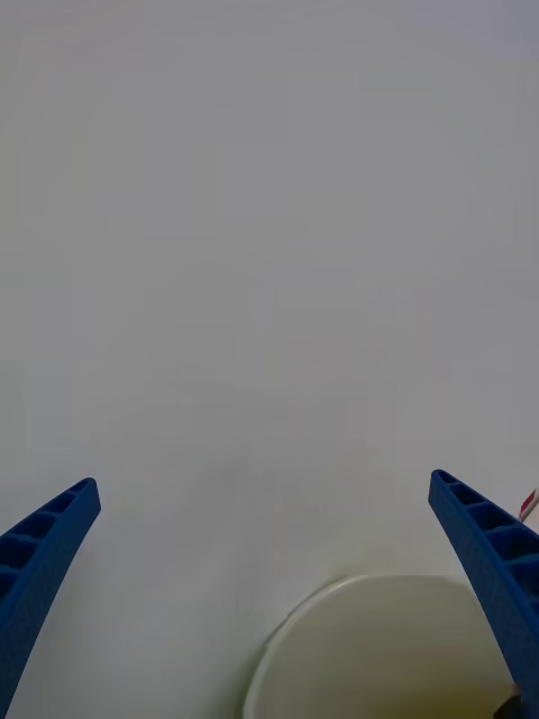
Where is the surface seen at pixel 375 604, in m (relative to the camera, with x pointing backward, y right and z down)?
(-0.311, 0.076, 0.173)

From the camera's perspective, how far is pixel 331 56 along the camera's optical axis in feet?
0.901

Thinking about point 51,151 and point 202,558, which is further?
point 202,558

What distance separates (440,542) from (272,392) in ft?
0.689

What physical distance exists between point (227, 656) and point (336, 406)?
0.166 m

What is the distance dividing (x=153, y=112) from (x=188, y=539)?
22.5 centimetres

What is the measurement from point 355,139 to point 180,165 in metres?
0.121

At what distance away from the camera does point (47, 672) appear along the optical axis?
0.682ft

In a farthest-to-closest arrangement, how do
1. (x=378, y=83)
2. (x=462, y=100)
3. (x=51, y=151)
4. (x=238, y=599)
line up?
(x=462, y=100) > (x=378, y=83) > (x=238, y=599) > (x=51, y=151)

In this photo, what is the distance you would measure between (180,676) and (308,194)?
290 millimetres

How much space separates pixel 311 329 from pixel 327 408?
52mm

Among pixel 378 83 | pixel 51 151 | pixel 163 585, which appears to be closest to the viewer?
pixel 51 151

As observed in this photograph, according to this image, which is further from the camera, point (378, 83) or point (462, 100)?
point (462, 100)

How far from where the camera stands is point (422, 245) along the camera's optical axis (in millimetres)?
314

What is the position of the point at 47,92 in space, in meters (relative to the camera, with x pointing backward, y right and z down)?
(-0.201, -0.101, -0.124)

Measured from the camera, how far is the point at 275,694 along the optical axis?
0.271 meters

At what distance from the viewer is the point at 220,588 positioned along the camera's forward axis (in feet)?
0.830

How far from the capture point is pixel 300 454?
27.4cm

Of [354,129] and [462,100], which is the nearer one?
[354,129]

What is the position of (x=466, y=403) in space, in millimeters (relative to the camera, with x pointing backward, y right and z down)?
(-357, 161, 34)

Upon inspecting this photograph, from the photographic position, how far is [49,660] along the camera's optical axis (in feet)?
0.684

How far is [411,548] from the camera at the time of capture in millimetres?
343

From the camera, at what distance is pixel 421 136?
1.016ft
